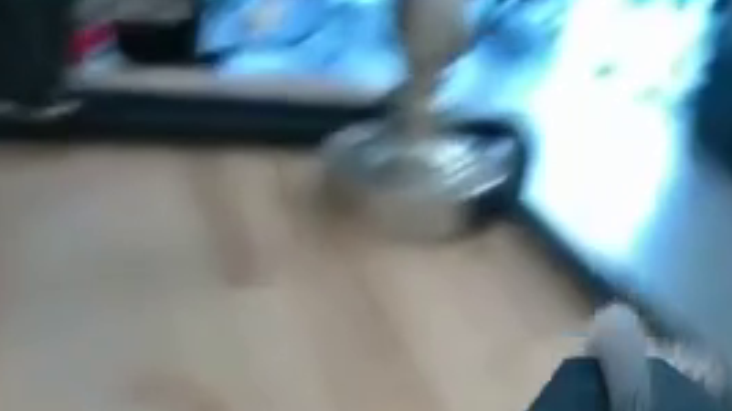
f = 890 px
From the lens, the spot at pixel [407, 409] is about 42 centimeters away.
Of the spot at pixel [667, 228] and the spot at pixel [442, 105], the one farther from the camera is the spot at pixel [667, 228].
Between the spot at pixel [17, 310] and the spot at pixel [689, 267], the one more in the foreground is the spot at pixel [17, 310].
